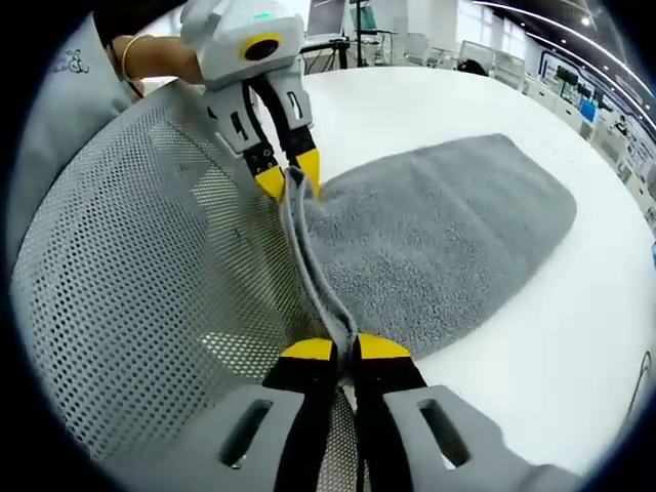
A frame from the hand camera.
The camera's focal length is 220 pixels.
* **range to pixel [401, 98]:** 0.365 m.
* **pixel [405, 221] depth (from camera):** 0.173 m.
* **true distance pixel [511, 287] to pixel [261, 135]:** 0.230 m.
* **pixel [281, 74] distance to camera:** 0.137 m.
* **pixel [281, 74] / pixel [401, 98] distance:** 0.323 m.
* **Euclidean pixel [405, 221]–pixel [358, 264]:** 0.057 m.
